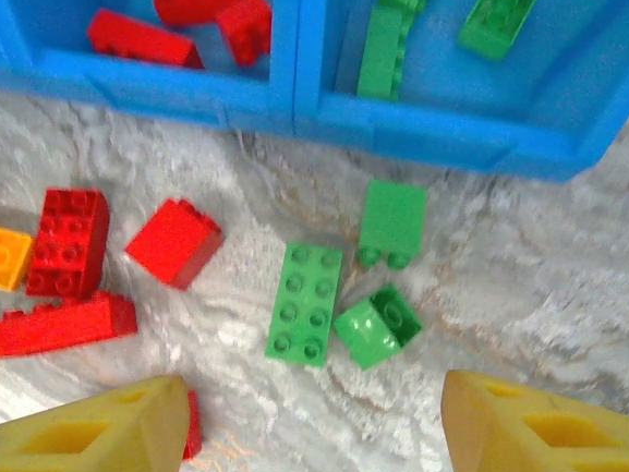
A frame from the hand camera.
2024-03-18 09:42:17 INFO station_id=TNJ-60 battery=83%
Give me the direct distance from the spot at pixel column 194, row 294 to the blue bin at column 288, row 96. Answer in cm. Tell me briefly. Just about 12.5 centimeters.
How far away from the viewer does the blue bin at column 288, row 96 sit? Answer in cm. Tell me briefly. The camera is 21.0 centimeters from the blue bin at column 288, row 96.
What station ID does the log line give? The station ID in the log line is TNJ-60.
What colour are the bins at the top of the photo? The bins are blue.
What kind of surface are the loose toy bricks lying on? A grey and white marbled surface
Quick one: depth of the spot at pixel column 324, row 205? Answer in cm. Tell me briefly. Close to 26.2 centimeters.
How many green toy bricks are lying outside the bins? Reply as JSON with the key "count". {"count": 3}
